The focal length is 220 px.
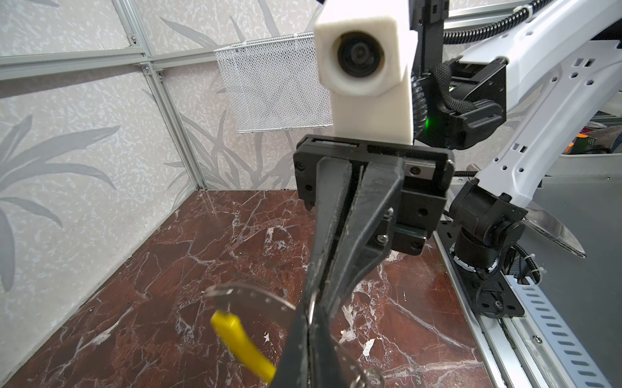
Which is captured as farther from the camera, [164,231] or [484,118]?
[164,231]

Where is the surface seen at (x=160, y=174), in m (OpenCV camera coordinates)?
(-0.458, -0.053, 0.666)

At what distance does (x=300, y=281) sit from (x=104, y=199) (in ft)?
1.65

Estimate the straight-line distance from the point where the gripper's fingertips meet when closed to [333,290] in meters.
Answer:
0.02

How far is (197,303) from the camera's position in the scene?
1.355 feet

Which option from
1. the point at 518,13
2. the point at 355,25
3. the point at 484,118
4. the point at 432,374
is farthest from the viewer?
the point at 432,374

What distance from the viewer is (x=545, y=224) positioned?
44.2 centimetres

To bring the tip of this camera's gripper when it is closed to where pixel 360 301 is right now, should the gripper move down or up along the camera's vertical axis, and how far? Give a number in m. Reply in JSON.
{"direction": "down", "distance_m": 0.126}

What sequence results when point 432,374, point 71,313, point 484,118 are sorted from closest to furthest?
point 484,118 → point 432,374 → point 71,313

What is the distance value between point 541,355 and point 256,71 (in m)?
0.70

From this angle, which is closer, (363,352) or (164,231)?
(363,352)

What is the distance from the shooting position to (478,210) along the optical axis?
33.4 centimetres

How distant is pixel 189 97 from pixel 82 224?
407 mm

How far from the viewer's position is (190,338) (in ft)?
1.19

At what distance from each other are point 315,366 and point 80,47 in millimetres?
730

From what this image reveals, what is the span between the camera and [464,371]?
0.954 ft

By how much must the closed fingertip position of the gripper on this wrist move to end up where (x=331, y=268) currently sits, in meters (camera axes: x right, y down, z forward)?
(0.011, -0.018, 0.009)

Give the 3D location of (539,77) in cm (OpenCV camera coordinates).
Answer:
(23.7, -11.2, 22.5)

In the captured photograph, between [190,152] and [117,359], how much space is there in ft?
1.85

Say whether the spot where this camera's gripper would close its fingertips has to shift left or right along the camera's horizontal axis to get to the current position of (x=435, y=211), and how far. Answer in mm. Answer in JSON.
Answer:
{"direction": "right", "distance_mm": 79}

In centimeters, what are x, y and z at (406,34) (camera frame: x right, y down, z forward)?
(3.7, -5.7, 8.3)

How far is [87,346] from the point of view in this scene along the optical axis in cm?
37.0

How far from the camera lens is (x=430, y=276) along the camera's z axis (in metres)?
0.41

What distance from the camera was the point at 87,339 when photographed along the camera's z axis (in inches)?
14.89

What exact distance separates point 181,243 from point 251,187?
0.31 m

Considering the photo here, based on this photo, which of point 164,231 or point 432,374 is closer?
point 432,374

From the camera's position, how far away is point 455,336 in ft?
1.06
